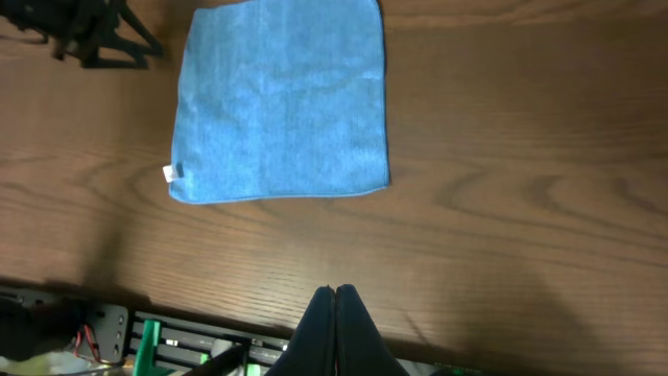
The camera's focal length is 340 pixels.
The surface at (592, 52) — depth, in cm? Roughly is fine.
37 cm or so.
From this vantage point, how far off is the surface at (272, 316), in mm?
Close to 413 mm.
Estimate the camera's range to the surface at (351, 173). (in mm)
414 mm or so.
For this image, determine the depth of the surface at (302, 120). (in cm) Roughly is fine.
I'd say 44 cm.
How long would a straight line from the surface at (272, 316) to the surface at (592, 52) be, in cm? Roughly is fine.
Approximately 47 cm.
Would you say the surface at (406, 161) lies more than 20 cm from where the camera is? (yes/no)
yes
